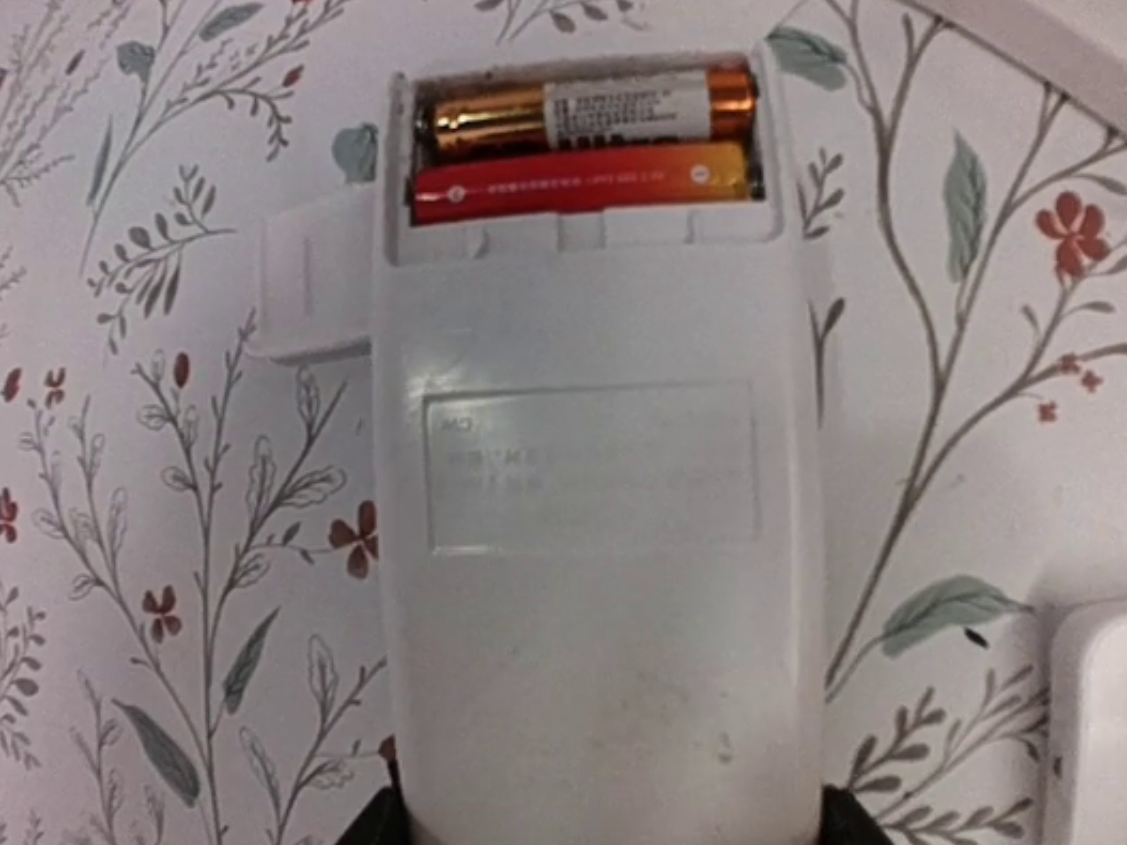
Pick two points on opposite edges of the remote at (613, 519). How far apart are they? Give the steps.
Physical size ≈ 5.0 cm
Edge pixels: (384, 528), (820, 512)
Size in the image = √((820 - 384)² + (528 - 512)²) = 436 px
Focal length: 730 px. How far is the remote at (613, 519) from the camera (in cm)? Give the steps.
Depth = focal length × physical size / size in the image = 730 × 5.0 / 436 = 8.4 cm
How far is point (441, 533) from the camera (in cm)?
8.1
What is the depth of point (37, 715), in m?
0.160
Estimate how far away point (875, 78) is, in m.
0.119
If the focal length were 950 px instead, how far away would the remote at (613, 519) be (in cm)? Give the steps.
Depth = focal length × physical size / size in the image = 950 × 5.0 / 436 = 10.9 cm
